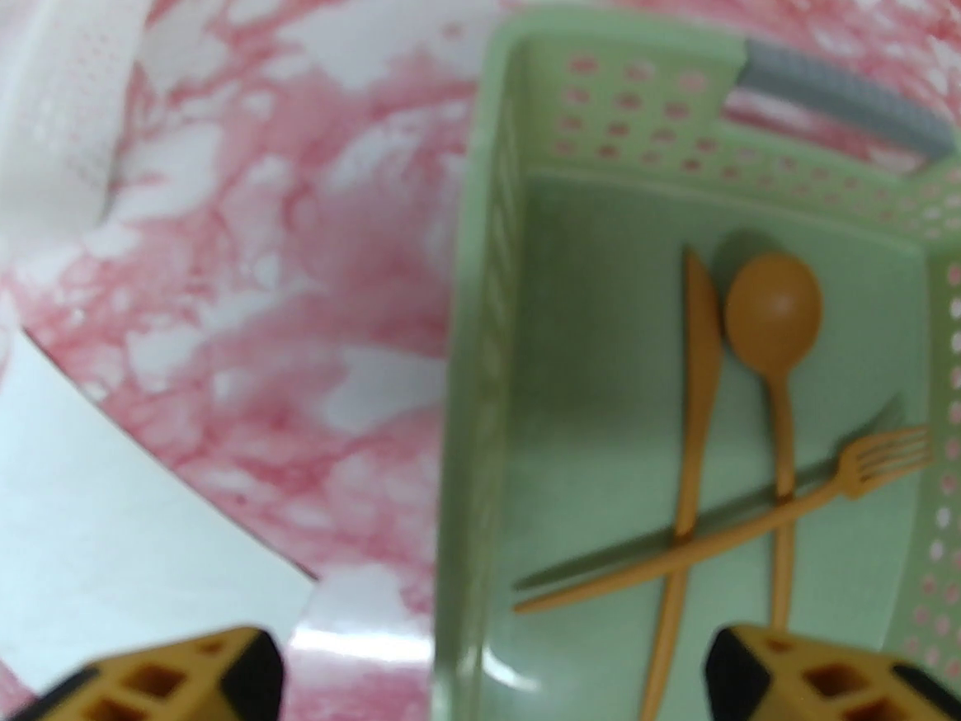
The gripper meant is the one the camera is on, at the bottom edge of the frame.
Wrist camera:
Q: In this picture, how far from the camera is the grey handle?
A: Approximately 4.2 inches.
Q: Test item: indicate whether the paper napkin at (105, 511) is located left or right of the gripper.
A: Should be left.
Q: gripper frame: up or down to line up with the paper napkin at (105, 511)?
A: Shift down.
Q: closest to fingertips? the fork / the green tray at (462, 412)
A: The green tray — that one's closer.
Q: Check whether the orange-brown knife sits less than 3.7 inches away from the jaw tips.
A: nope
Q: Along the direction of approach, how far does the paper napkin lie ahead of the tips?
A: 3.5 inches.
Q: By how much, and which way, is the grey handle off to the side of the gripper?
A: 3.7 inches right or so.
